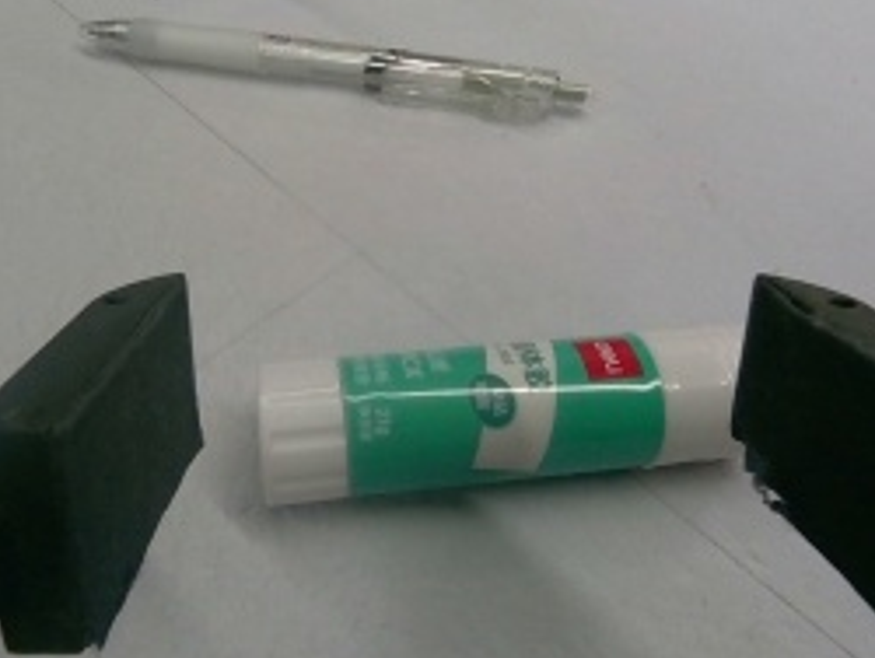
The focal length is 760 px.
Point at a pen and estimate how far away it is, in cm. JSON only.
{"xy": [509, 92], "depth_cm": 22.1}
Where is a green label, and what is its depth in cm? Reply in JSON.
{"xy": [519, 411], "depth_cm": 13.2}
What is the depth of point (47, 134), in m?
0.202
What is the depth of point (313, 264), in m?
0.181
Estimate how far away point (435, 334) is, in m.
0.171
